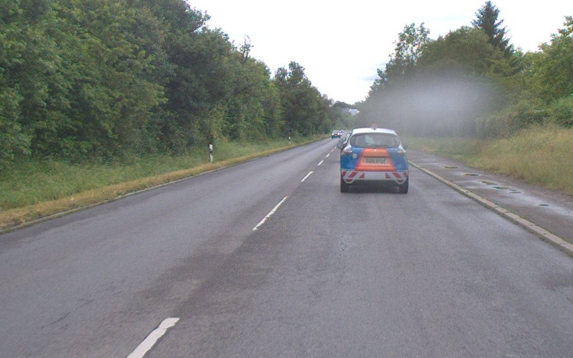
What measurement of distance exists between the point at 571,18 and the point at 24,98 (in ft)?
124

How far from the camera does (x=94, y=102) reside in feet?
99.3

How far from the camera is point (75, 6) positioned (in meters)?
37.4

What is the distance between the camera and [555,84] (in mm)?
50882

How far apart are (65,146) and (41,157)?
3.08ft

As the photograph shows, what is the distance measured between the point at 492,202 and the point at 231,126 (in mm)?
49858

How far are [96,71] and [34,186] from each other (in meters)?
8.43

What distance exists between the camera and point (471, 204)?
16924 mm

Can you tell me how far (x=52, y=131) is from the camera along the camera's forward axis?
28525mm

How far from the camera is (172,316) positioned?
6.93 metres

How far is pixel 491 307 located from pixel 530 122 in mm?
40328

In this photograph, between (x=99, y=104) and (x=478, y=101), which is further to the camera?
(x=478, y=101)

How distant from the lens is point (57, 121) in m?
29.1

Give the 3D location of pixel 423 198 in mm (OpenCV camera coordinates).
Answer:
(3124, 433, 18480)

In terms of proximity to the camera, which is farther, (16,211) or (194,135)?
(194,135)

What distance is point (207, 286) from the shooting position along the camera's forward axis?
27.0ft

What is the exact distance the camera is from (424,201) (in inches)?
701

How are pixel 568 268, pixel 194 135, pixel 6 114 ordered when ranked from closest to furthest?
pixel 568 268 < pixel 6 114 < pixel 194 135

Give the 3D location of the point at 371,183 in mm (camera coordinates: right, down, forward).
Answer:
(2008, 97, 19111)

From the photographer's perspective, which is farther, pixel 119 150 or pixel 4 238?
pixel 119 150

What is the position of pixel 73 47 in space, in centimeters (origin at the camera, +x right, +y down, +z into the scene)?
(-788, -469, 3096)

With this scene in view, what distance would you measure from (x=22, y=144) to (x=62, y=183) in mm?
1920

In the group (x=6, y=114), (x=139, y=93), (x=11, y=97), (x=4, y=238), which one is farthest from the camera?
(x=139, y=93)
